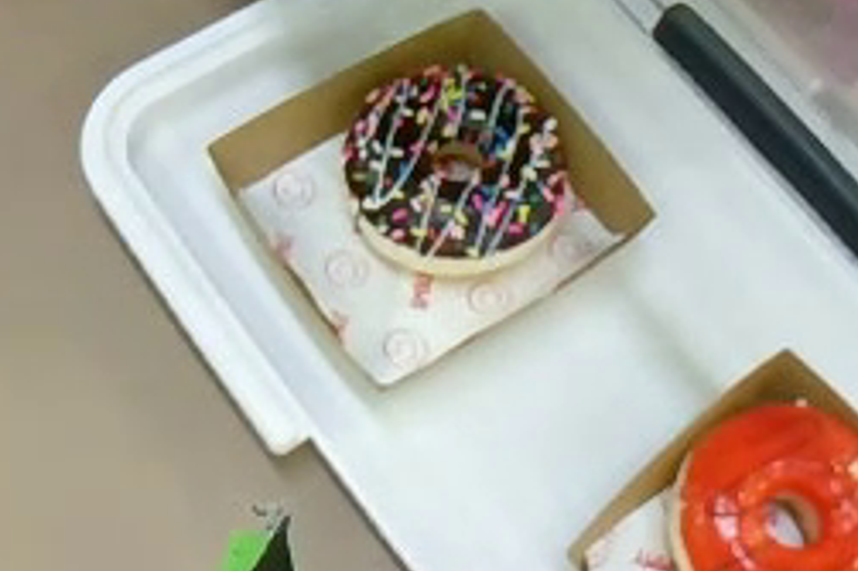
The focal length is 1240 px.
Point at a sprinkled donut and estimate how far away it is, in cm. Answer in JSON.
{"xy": [456, 169], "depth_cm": 50.2}
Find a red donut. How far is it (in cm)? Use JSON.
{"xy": [791, 463], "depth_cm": 47.1}
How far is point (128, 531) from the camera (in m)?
0.440
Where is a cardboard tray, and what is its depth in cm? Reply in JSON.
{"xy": [784, 377], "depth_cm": 49.5}
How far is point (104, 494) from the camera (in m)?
0.445
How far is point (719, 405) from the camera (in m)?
0.483
